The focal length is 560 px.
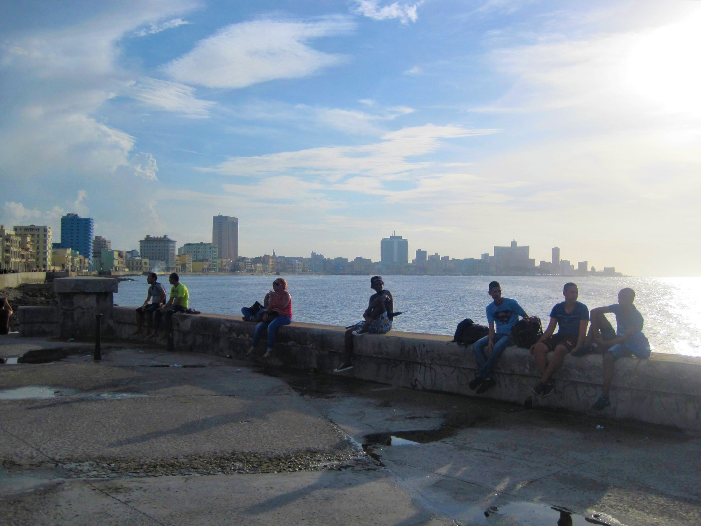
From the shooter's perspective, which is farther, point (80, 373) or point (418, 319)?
point (418, 319)

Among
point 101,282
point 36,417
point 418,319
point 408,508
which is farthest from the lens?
point 418,319

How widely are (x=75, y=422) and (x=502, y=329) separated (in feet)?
16.7

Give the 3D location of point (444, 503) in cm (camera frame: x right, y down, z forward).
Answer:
(65, 166, 385)

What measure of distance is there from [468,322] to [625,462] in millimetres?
2910

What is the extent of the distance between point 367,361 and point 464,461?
382cm

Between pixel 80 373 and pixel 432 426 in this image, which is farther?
pixel 80 373

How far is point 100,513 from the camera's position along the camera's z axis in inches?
137

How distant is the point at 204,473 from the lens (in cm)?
425

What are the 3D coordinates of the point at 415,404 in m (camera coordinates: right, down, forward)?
(0.80, 1.74, 6.88)

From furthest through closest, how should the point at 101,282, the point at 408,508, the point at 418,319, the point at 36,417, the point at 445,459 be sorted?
the point at 418,319 → the point at 101,282 → the point at 36,417 → the point at 445,459 → the point at 408,508

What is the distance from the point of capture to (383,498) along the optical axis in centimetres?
389

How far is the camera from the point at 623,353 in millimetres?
6062

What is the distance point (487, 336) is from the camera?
23.6ft

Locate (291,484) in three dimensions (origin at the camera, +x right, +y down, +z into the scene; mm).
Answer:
(-433, 1630, 4105)

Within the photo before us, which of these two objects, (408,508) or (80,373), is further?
(80,373)

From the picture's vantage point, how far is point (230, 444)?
5.00 metres

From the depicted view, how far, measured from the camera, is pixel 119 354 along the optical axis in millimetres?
10734

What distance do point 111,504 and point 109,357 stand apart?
7284mm

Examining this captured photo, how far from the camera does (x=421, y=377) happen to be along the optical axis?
7684mm

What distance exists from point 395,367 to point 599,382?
113 inches

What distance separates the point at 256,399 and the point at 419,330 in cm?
2984

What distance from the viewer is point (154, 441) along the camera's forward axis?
5.04 m
